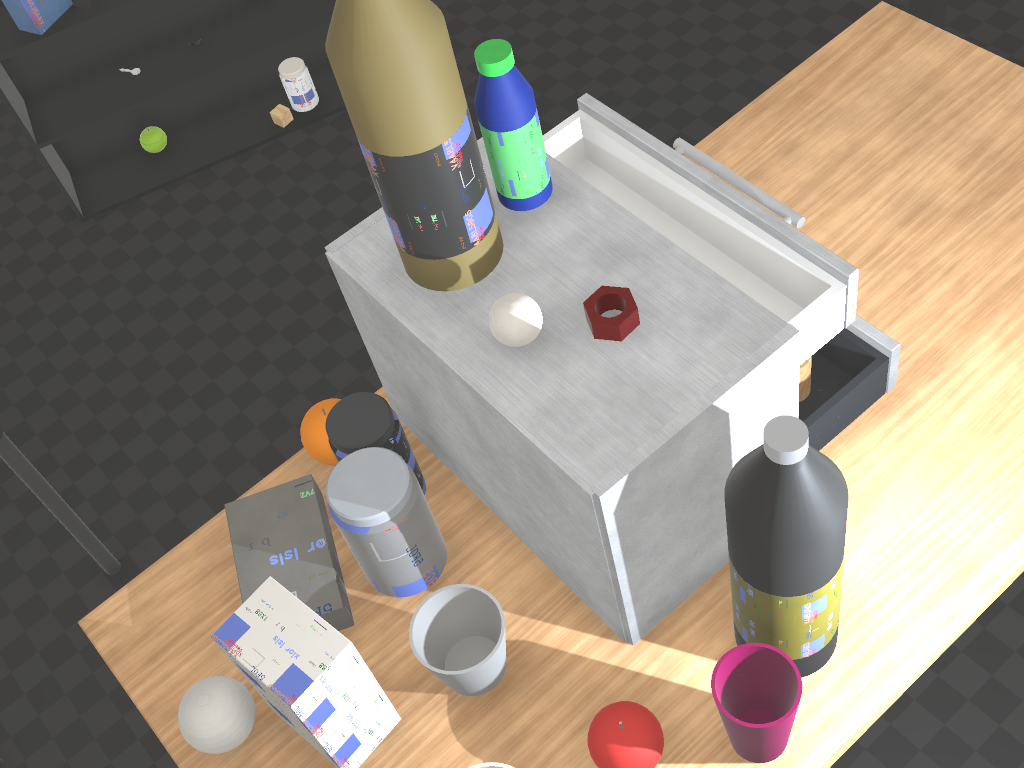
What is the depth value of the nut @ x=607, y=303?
~1000 mm.
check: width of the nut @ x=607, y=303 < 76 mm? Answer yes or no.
Yes.
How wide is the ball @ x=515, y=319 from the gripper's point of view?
~41 mm.
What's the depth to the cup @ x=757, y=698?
~1037 mm.
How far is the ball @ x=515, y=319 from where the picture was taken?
~969 mm.
